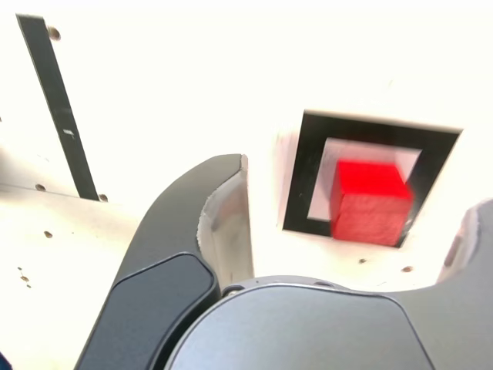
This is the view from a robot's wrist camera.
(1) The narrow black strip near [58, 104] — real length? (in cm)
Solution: 14.9 cm
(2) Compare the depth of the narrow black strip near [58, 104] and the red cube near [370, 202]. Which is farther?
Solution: the narrow black strip
